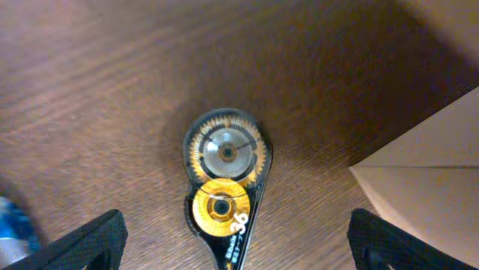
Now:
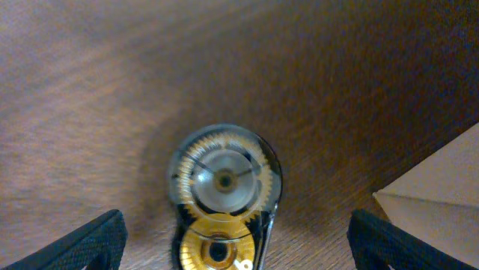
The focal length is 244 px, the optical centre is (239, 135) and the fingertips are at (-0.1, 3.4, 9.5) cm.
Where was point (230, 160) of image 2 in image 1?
[231, 136]
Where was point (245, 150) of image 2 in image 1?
[244, 128]
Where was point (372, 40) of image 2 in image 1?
[353, 41]
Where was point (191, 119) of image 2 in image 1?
[200, 104]
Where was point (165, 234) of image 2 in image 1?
[179, 195]
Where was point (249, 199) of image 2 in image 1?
[247, 167]
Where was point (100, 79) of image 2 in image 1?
[127, 71]
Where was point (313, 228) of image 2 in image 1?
[299, 194]
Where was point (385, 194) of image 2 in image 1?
[360, 166]
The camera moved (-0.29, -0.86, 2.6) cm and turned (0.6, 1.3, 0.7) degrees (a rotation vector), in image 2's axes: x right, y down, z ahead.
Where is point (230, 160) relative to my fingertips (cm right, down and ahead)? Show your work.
Match in image 1: (231, 136)
Lens distortion: small
With the camera's turn undone = (231, 136) rotated by (-0.6, -1.3, -0.7) degrees = (225, 139)
Shift in y = 139 - 160 = -21 px
Pixels from centre = 139 - 135 = 4 px
Depth = (focal length × move down - pixels from centre × move ahead) / shift = (244 × (-0.86) - 4 × 2.6) / (-21) = (-209.84 - 10.4) / (-21) = -220.24 / (-21) = 10.5 cm
Right of the camera = (x - centre x) × depth / focal length = (230 - 239) × 10.5 / 244 = -0.4 cm
Down from the camera = (y - centre y) × depth / focal length = (160 - 135) × 10.5 / 244 = 1.1 cm
Offset = (right, down, depth) - fingertips = (-0.4, 1.1, 10.5) - (-0.1, 3.4, 9.5) = (-0.3, -2.3, 1.0) cm
Between the fingers? no
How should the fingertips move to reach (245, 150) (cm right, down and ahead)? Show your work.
Match in image 1: (244, 128)
Lens distortion: small
With the camera's turn undone = (244, 128) rotated by (-0.6, -1.3, -0.7) degrees = (238, 131)
Shift in y = 131 - 150 = -19 px
Pixels from centre = 131 - 135 = -4 px
Depth = (focal length × move down - pixels from centre × move ahead) / shift = (244 × (-0.86) - (-4) × 2.6) / (-19) = (-209.84 - (-10.4)) / (-19) = -199.44 / (-19) = 10.5 cm
Right of the camera = (x - centre x) × depth / focal length = (245 - 239) × 10.5 / 244 = 0.3 cm
Down from the camera = (y - centre y) × depth / focal length = (150 - 135) × 10.5 / 244 = 0.6 cm
Offset = (right, down, depth) - fingertips = (0.3, 0.6, 10.5) - (-0.1, 3.4, 9.5) = (0.4, -2.8, 1.0) cm
Between the fingers? no
